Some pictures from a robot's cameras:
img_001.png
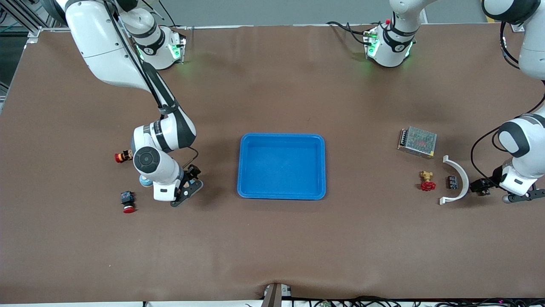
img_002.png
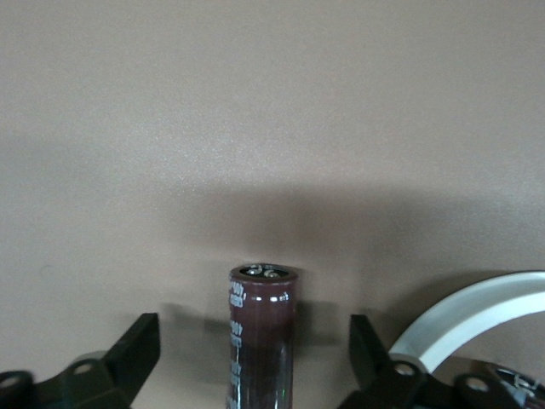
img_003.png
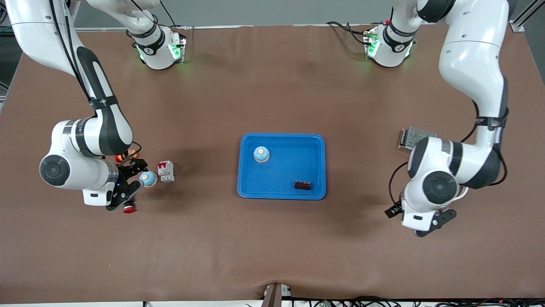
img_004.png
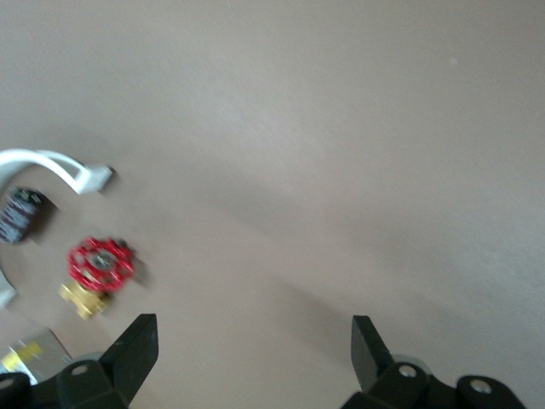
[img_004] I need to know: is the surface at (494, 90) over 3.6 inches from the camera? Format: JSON {"result": true}
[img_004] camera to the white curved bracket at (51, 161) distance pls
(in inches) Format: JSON {"result_in": 11.1}
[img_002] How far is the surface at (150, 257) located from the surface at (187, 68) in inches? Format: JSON {"result_in": 3.7}
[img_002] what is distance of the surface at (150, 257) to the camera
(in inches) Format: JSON {"result_in": 6.4}
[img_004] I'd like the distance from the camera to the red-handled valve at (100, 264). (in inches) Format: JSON {"result_in": 10.7}
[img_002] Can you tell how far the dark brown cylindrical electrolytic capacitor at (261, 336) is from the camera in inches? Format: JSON {"result_in": 5.3}
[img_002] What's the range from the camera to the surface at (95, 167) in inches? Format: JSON {"result_in": 6.4}
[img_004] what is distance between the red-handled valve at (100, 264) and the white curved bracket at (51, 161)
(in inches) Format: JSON {"result_in": 3.9}
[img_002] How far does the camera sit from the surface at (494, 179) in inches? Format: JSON {"result_in": 5.9}
